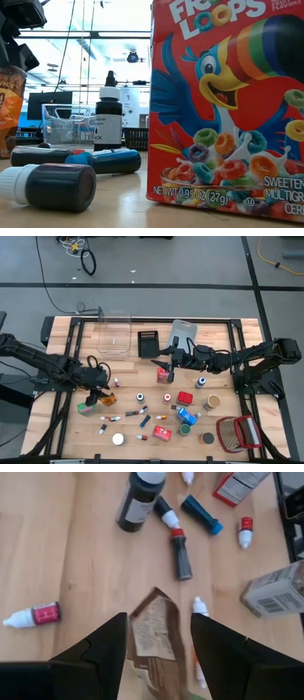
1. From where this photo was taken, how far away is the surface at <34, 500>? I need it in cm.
22.5
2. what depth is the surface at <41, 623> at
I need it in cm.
18.3
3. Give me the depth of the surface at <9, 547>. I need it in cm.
20.3
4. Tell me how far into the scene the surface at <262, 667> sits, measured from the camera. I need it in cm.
5.6
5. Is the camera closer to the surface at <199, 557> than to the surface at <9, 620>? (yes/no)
no
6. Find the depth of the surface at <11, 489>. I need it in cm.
22.0
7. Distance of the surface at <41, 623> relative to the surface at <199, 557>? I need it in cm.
20.6
